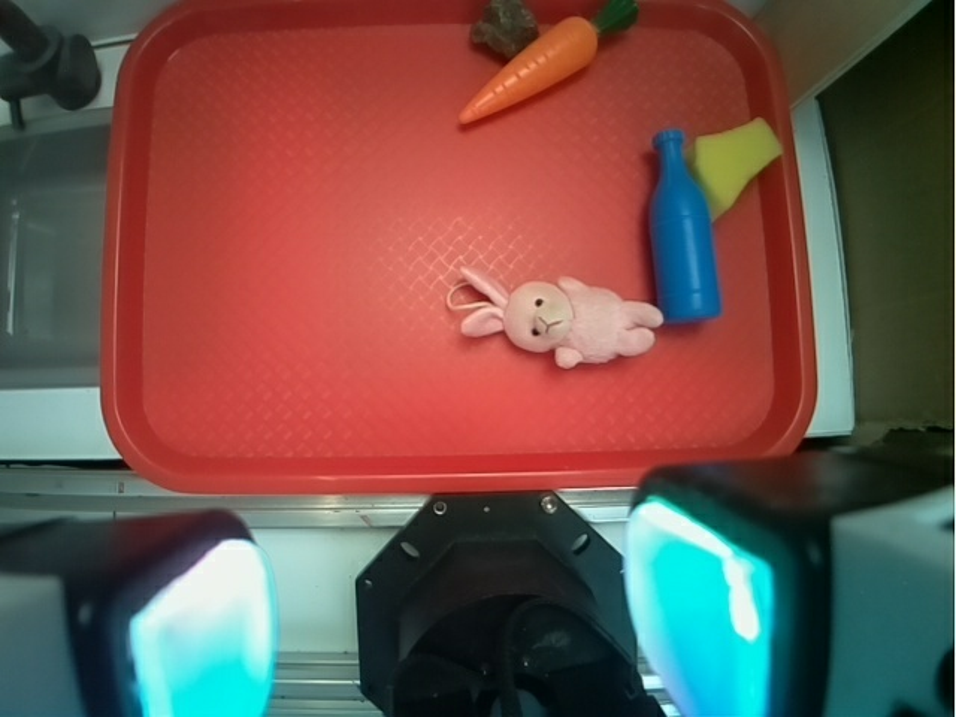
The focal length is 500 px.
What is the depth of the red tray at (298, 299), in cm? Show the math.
Actual size: about 40.8 cm
Edge pixels: (105, 247), (805, 247)
Size in the image = 805 - 105 = 700 px
Distance from the camera = focal length * actual size / size in the image = 500 * 40.8 / 700 = 29.1 cm
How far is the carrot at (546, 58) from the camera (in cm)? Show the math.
Actual size: about 2.7 cm
Edge pixels: (535, 40), (560, 81)
Size in the image = sqrt((560 - 535)^2 + (81 - 40)^2) = 48 px
Distance from the camera = focal length * actual size / size in the image = 500 * 2.7 / 48 = 28.1 cm
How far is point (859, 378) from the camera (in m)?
0.29
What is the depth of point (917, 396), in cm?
25.5
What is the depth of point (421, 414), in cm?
28.3
